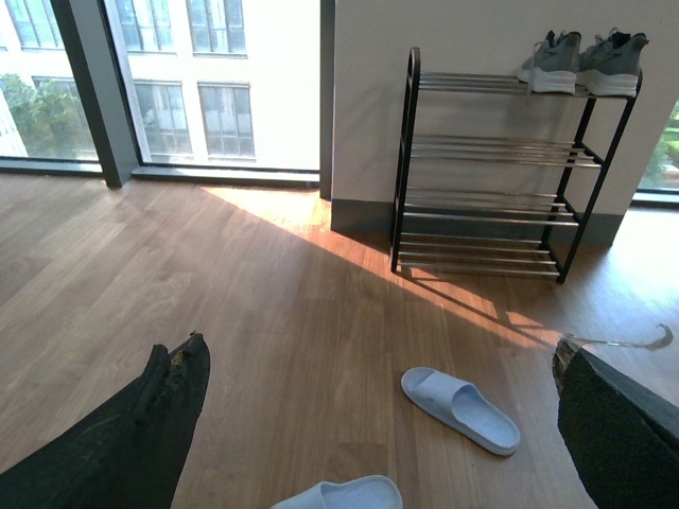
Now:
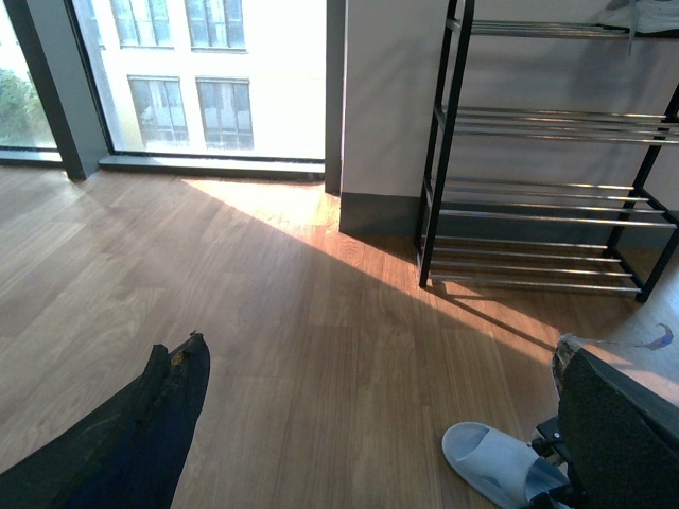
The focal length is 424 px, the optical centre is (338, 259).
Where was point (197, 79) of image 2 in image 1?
[199, 83]
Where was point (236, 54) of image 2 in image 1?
[236, 59]
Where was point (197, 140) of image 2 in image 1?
[199, 142]
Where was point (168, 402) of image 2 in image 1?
on the gripper
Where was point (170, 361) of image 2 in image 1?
on the gripper
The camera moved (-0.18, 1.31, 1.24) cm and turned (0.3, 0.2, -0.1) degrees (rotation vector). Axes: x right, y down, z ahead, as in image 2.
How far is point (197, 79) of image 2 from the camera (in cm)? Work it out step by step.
Match in image 1: (199, 83)
Lens distortion: small
Corrected for the turn = (199, 83) rotated by (-0.3, -0.2, 0.1) degrees = (198, 85)
Parallax in y = 85 - 79 = 6 px, too small to triangulate
Depth by eye ≈ 142.7 cm
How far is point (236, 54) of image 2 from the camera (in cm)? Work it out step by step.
Match in image 1: (236, 59)
Lens distortion: small
Corrected for the turn = (236, 59) rotated by (-0.3, -0.2, 0.1) degrees = (235, 61)
Parallax in y = 61 - 54 = 7 px, too small to triangulate
Depth by eye ≈ 137.4 cm
